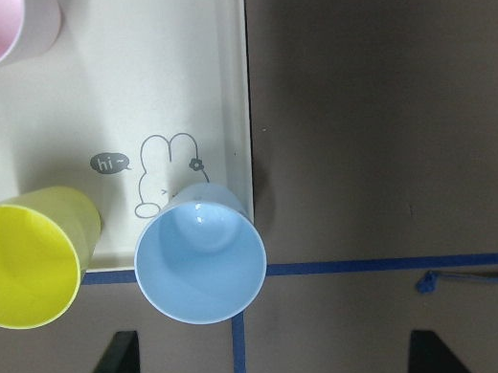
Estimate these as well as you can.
Question: I need to line up with the light-blue cup seen at column 199, row 252. How far sideways?
Answer: 4 centimeters left, approximately.

Question: In gripper-forward terms, how far away is the light-blue cup seen at column 199, row 252 from the tips?
Answer: 16 centimeters along the approach axis.

